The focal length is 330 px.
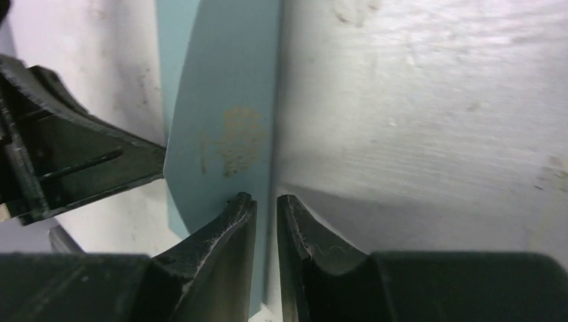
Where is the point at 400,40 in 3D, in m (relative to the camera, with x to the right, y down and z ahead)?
(0.040, -0.041, 0.113)

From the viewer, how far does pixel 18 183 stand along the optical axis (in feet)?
0.606

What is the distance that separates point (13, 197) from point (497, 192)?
0.777ft

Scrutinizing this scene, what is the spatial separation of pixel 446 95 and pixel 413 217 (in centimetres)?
4.5

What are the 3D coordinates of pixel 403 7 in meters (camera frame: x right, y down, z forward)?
(0.040, -0.051, 0.110)

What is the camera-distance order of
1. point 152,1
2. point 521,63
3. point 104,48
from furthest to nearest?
1. point 104,48
2. point 152,1
3. point 521,63

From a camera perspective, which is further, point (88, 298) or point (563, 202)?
point (563, 202)

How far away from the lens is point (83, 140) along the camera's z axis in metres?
0.200

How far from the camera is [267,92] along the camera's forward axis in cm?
14.1

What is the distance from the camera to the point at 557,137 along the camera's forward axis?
91mm

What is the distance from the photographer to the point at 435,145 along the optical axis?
0.113 meters

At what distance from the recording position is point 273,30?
0.136 meters

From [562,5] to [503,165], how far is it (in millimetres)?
44

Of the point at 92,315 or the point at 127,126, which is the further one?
the point at 127,126

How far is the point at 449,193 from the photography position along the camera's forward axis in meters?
0.113

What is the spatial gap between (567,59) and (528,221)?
4.6 cm

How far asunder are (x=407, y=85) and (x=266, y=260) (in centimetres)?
12.1

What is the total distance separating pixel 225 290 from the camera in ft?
0.285

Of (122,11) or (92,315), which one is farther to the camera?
(122,11)

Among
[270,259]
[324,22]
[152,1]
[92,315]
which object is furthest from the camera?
[152,1]

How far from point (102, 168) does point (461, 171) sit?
0.198 metres

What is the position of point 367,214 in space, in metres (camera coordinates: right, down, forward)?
(0.035, 0.022, 0.136)

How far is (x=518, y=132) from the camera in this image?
0.097 metres
